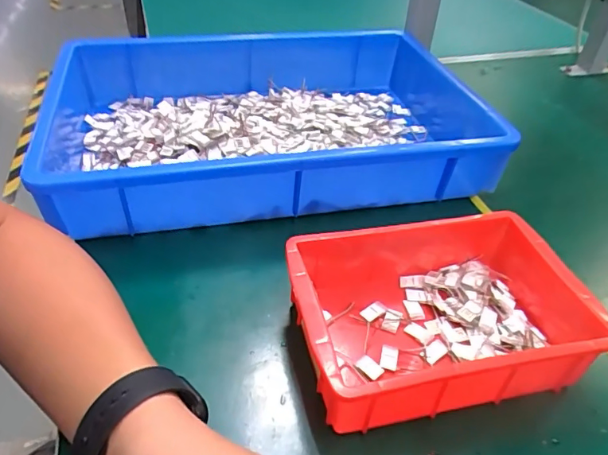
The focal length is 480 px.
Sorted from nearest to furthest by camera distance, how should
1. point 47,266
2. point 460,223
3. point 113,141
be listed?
point 47,266
point 460,223
point 113,141

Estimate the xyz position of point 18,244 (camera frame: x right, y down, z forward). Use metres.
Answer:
(-0.187, 0.011, 0.310)

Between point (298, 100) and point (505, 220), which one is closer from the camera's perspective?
point (505, 220)

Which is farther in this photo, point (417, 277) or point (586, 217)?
point (586, 217)

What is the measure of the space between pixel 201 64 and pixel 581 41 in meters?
0.587

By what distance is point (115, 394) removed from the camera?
23.8 centimetres

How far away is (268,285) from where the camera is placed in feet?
1.261

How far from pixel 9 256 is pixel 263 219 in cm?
20.5

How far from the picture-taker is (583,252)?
46.8 centimetres

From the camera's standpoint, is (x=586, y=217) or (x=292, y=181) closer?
(x=292, y=181)

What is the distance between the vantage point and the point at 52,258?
31.1 centimetres

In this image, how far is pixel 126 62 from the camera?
21.30 inches

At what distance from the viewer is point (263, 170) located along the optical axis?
1.260 feet

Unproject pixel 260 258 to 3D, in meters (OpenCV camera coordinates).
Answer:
(-0.037, 0.026, 0.407)

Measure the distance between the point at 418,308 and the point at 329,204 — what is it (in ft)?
0.422

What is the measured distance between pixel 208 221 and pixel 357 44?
1.026 feet

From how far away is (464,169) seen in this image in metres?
0.440

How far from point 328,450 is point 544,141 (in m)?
0.442

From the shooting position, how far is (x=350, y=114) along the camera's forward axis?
55.1cm

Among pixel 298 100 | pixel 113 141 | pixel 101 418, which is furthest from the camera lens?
pixel 298 100

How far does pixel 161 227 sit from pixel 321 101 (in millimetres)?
249

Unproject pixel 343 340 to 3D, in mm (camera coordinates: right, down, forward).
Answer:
(29, 83, 350)

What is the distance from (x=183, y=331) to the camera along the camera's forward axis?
357 millimetres
